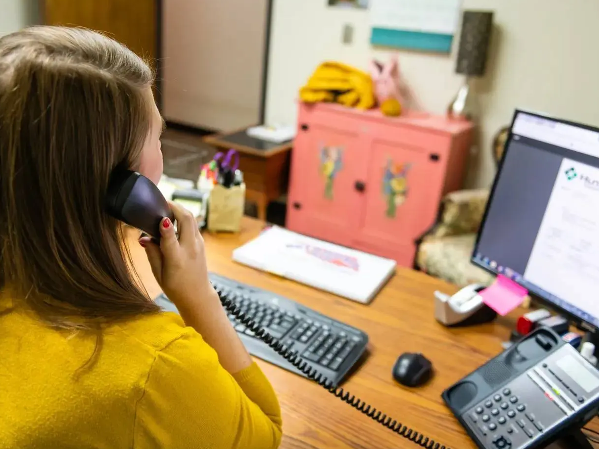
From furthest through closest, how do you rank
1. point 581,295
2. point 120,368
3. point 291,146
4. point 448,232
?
1. point 291,146
2. point 448,232
3. point 581,295
4. point 120,368

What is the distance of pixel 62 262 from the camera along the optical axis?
0.61m

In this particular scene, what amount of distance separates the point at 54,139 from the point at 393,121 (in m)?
2.42

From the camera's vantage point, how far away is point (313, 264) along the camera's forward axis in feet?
4.41

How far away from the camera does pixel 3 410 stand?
57 centimetres

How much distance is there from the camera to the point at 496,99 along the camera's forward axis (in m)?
2.93

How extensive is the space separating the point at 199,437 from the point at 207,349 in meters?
0.10

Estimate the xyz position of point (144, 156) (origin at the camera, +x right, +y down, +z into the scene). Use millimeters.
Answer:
(-202, -88, 685)

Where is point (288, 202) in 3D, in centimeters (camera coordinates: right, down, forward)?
(-7, -14, 337)

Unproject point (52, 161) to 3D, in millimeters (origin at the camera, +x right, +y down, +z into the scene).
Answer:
(-266, -68, 566)

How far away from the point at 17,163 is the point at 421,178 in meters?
2.45

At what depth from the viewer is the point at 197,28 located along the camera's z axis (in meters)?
4.84

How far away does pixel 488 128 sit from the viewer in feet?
9.78

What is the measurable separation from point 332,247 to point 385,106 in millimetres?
1630

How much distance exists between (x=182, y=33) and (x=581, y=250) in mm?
4620

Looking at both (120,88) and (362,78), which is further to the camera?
(362,78)

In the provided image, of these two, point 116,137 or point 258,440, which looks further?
point 258,440

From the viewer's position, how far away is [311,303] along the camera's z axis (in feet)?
3.94

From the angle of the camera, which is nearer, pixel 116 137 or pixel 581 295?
pixel 116 137

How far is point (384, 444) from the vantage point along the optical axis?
841 millimetres

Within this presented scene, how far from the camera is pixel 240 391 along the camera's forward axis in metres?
0.72

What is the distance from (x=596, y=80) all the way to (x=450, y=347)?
2.19 metres

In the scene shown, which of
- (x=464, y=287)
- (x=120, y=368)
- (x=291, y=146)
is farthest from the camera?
(x=291, y=146)
